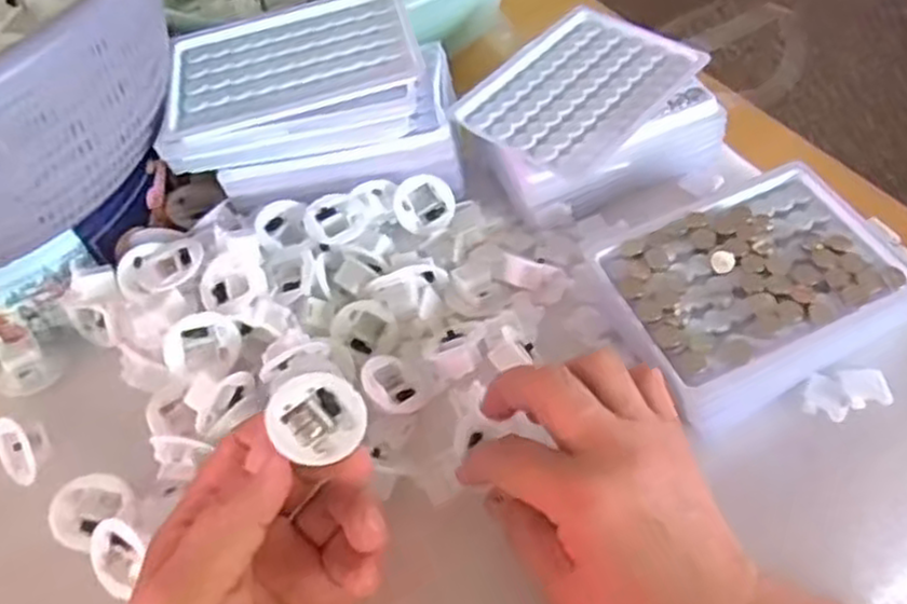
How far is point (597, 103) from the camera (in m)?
0.453
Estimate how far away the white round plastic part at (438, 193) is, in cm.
43.6
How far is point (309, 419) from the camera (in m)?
0.270
